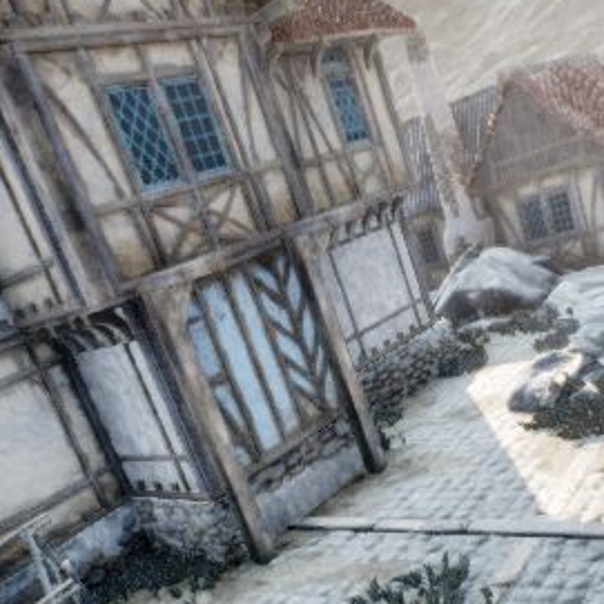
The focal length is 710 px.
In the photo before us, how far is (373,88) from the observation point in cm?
1488

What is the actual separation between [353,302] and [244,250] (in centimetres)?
445

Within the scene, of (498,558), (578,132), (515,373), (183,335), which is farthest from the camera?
(578,132)

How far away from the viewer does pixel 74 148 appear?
9027 millimetres

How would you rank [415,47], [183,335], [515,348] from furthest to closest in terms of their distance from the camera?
[415,47] > [515,348] > [183,335]

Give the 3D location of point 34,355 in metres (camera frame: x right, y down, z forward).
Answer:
(-3.81, 0.84, 10.56)

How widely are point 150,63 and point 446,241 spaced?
14855mm

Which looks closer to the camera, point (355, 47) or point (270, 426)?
point (270, 426)

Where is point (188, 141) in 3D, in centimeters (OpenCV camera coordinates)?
(-149, -209, 1016)

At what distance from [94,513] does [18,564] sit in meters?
1.29

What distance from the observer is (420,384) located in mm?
15087

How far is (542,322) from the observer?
1589 centimetres

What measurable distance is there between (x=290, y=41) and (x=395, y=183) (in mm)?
3481

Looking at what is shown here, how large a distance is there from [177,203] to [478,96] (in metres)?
17.6

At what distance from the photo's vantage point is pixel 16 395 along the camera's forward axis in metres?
10.3

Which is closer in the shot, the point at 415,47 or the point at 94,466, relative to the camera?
the point at 94,466

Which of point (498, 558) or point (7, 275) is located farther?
point (7, 275)

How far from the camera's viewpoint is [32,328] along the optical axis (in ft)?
34.0

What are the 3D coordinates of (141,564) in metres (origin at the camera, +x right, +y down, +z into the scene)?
(-2.33, 3.87, 10.19)

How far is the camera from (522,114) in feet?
69.5

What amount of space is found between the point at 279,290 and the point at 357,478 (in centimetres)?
327

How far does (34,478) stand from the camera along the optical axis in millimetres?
10190

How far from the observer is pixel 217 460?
9.28 meters
